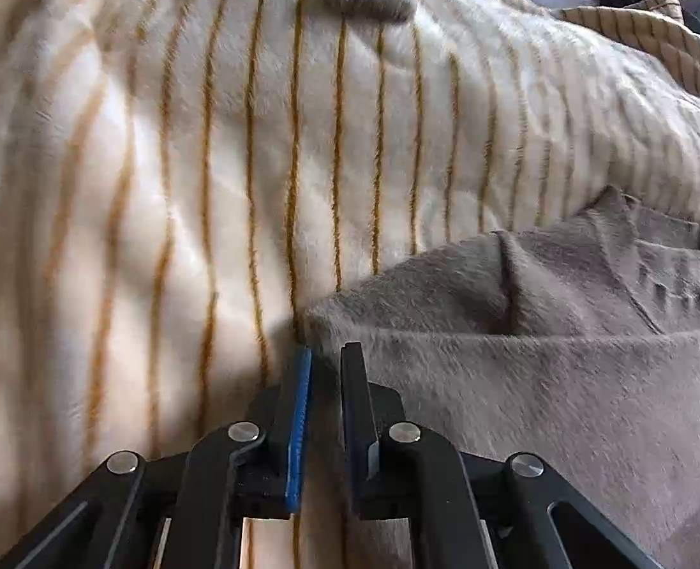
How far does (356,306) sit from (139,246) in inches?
2.84

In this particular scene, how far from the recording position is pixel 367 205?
137 millimetres

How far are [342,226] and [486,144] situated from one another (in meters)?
0.073

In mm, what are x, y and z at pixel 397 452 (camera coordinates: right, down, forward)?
(10, 36, 77)

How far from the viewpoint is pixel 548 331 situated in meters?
0.149

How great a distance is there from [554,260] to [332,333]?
0.363 feet

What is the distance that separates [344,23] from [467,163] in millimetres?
76

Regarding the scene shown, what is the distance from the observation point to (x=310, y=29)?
0.127 metres

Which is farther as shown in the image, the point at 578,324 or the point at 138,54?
the point at 578,324

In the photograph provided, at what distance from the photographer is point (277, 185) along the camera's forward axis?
12.6 centimetres

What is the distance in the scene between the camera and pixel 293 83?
0.126 meters

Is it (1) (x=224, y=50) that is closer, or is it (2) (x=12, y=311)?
(2) (x=12, y=311)

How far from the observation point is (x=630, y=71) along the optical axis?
0.632 ft

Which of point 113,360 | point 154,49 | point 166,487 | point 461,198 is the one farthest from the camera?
point 461,198

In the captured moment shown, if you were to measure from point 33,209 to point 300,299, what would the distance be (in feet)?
0.293

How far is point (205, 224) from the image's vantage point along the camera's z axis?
11.3 cm

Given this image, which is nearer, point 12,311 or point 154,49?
point 12,311

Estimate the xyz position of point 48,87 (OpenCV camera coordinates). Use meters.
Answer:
(-0.097, -0.062, 0.086)

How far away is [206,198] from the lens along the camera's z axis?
0.115m

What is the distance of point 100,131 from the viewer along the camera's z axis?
9.3cm

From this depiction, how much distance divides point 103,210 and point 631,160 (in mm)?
253

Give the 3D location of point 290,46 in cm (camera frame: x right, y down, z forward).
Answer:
(-2.1, -8.8, 12.5)

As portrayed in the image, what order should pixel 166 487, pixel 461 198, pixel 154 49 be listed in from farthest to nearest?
pixel 461 198 > pixel 154 49 > pixel 166 487
